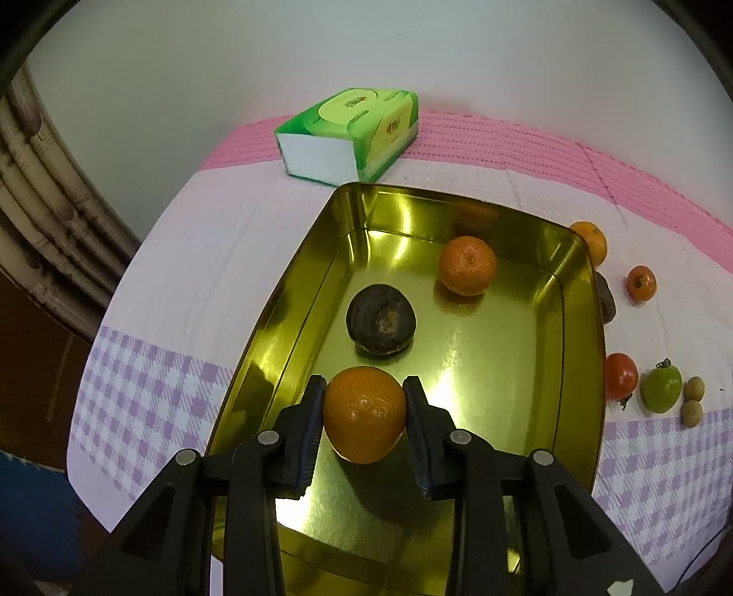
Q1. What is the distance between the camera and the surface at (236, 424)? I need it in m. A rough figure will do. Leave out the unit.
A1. 0.12

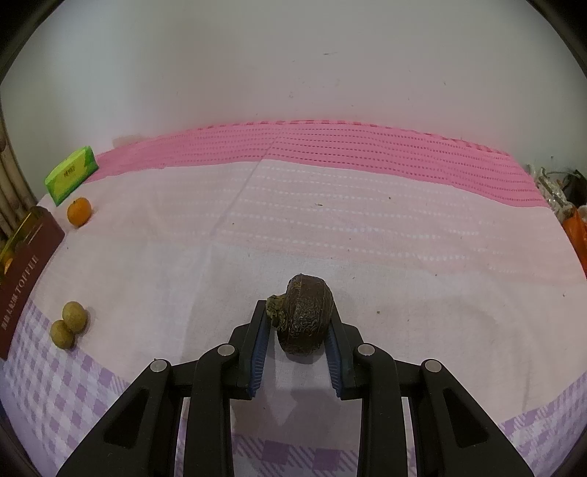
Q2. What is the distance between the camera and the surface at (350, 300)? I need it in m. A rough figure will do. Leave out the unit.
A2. 0.13

